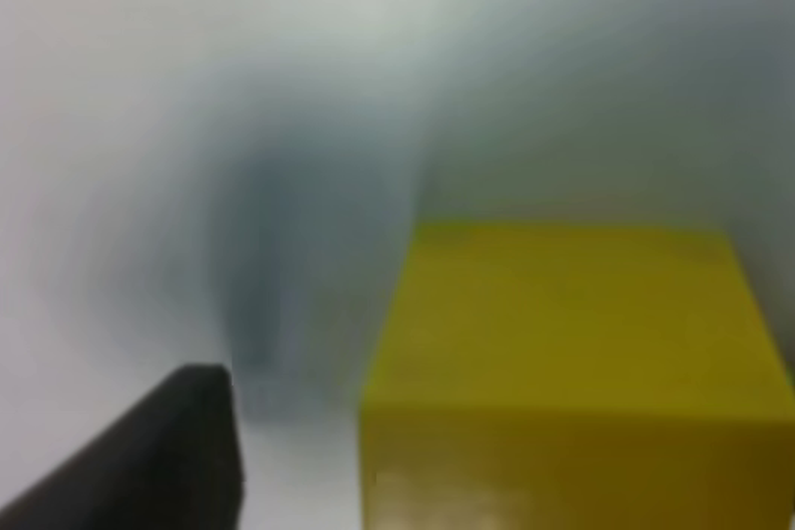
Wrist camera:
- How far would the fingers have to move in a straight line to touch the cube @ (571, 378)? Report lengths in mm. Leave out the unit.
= 27
